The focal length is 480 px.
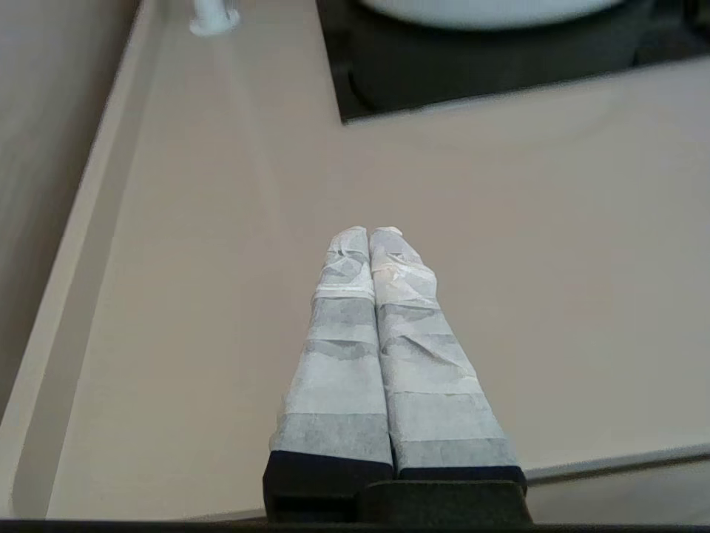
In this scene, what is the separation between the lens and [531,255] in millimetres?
291

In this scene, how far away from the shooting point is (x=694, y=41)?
405mm

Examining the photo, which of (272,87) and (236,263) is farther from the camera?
(272,87)

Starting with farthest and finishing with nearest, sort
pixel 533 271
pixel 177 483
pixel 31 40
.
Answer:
1. pixel 31 40
2. pixel 533 271
3. pixel 177 483

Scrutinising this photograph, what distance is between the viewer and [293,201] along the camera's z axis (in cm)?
33.3

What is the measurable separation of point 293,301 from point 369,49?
0.891 ft

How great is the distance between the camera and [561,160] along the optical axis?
338 millimetres

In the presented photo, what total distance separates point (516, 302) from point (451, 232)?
60 mm

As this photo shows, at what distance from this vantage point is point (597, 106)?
1.210ft

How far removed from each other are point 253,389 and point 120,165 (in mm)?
224

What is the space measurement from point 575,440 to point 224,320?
194 millimetres

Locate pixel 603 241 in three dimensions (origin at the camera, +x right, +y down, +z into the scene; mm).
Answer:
(146, -15, 294)

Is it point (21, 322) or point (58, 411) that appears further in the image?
point (21, 322)

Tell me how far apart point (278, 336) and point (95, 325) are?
0.398 ft

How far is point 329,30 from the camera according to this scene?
0.473 meters

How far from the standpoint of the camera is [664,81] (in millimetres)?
379

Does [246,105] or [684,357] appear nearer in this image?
[684,357]

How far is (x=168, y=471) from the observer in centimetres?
23.6

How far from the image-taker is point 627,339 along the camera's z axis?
0.255m

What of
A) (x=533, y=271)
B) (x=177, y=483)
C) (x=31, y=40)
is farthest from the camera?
(x=31, y=40)

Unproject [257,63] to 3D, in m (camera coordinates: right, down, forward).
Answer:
(-0.094, -0.193, 0.456)

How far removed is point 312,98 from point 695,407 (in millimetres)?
332

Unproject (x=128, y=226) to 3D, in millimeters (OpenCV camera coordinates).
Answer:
(-161, -28, 335)
